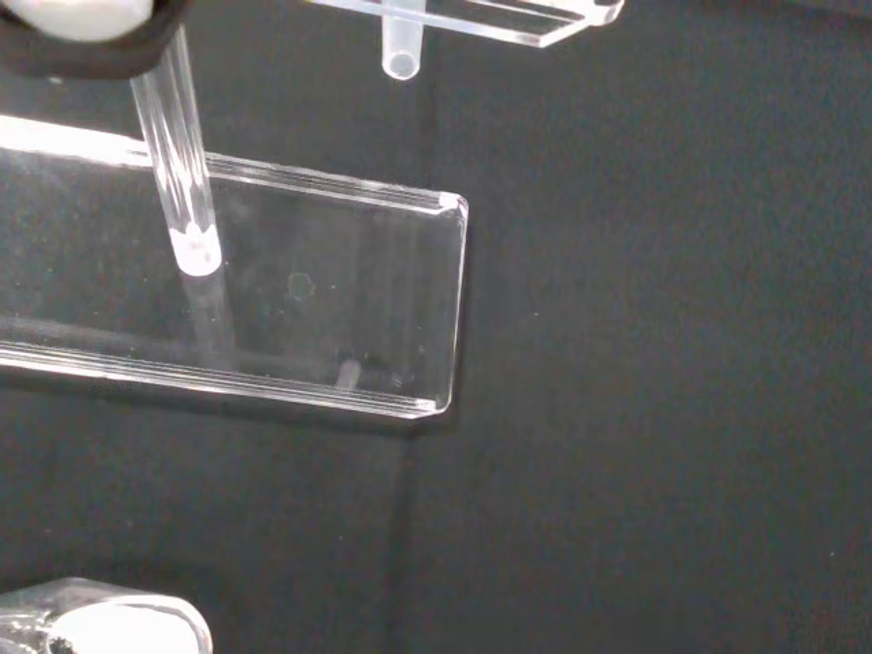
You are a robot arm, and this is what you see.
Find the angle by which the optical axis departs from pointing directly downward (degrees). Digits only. 27
